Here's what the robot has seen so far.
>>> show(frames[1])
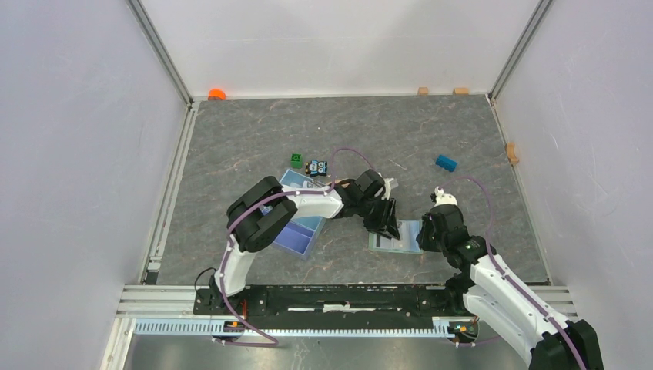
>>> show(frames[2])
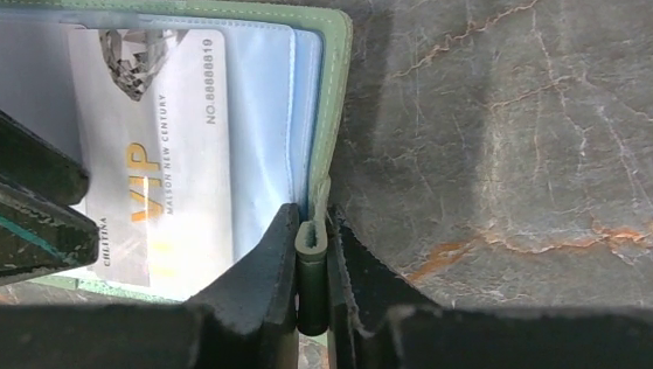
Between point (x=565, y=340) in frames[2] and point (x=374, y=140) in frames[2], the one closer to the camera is point (x=565, y=340) in frames[2].
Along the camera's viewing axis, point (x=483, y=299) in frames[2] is one hundred fifty-nine millimetres out.
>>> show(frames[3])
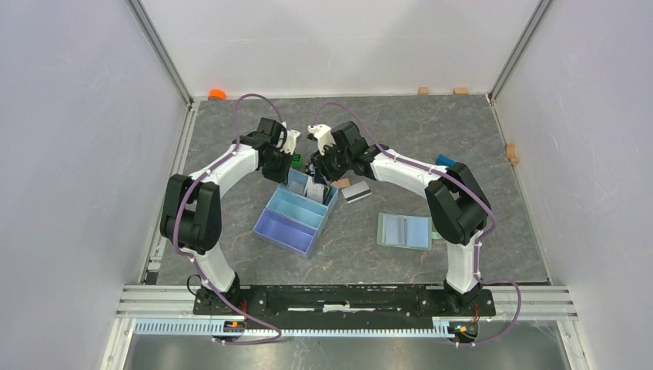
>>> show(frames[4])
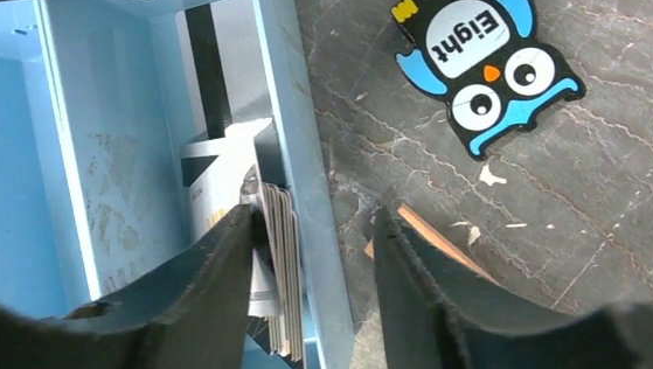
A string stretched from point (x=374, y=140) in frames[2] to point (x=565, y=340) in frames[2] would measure one hundred twenty-one millimetres.
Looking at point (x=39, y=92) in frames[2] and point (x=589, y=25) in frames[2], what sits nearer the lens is point (x=589, y=25) in frames[2].
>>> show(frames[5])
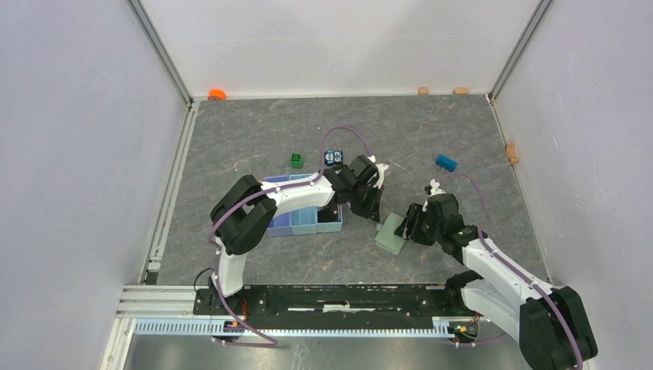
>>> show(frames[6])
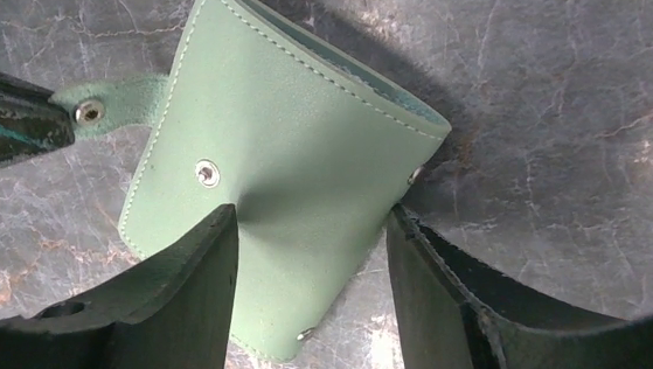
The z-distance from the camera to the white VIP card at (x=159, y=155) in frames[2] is one hundred sixty millimetres.
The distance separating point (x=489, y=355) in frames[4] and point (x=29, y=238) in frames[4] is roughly two hundred forty-two millimetres.
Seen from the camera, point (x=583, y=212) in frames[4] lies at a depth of two hundred four millimetres.
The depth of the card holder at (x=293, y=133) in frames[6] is one hundred thirty-five millimetres.
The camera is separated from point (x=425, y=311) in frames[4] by seventy-six millimetres.
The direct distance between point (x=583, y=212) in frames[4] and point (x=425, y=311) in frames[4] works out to one hundred fifty-seven millimetres.
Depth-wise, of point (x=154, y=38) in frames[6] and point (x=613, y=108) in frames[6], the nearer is point (x=613, y=108) in frames[6].
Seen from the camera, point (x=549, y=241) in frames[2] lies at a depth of one hundred fifty-one millimetres.
